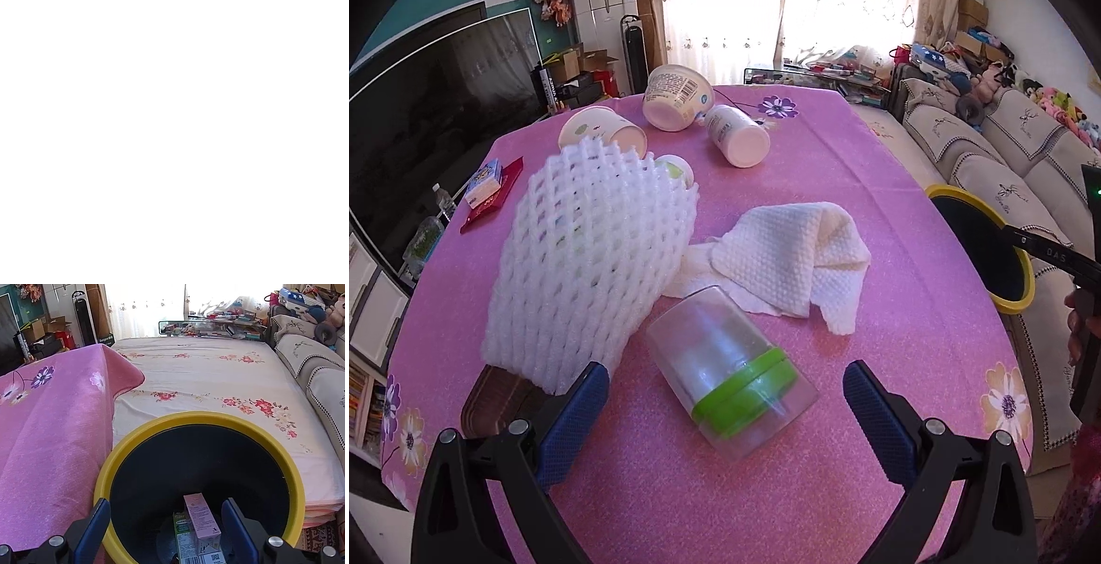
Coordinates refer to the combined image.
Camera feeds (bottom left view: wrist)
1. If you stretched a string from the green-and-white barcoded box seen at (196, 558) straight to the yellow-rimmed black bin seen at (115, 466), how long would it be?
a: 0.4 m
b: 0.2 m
b
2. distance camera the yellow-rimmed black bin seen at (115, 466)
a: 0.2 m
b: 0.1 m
a
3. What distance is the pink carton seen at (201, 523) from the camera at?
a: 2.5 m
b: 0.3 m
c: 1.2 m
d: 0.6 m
b
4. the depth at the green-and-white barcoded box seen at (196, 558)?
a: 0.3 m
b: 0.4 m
a
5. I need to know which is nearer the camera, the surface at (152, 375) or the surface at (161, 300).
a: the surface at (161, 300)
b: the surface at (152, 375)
b
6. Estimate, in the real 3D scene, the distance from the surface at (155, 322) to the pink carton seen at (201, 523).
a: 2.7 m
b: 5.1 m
a
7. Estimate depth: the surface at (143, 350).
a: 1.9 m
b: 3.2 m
a
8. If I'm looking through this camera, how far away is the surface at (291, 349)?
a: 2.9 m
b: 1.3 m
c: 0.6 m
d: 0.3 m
b
